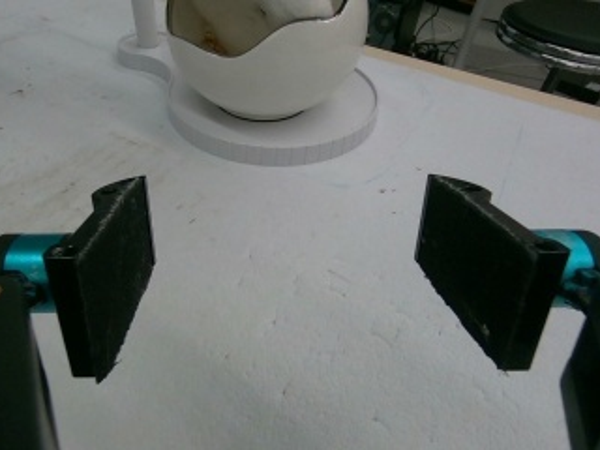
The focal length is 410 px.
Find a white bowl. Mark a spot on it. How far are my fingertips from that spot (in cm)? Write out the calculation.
Where the fingertips would meet: pixel (284, 248), depth ≈ 11.2 cm
White bowl: pixel (269, 83), depth ≈ 24.5 cm
Forward = object depth - fingertip depth = 24.5 - 11.2 = 13.3 cm
Right of the fingertips ≈ 0.1 cm
Down from the fingertips ≈ -9.1 cm
Distance = sqrt(forward^2 + right^2 + down^2) = sqrt(13.3^2 + 0.1^2 + (-9.1)^2) = 16.1 cm
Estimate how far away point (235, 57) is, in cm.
23.3
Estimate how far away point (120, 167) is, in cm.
27.2
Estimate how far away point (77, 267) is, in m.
0.073
